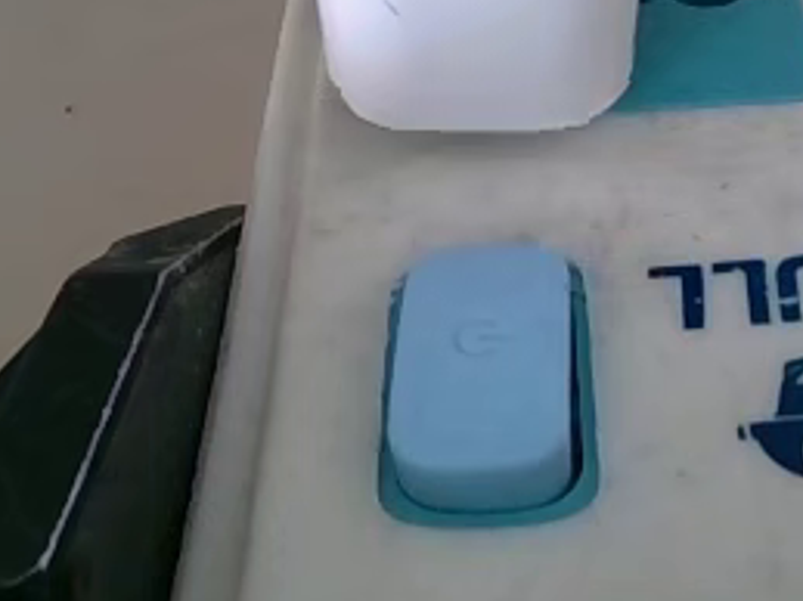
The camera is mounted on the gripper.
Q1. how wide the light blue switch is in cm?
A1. Roughly 1.1 centimeters

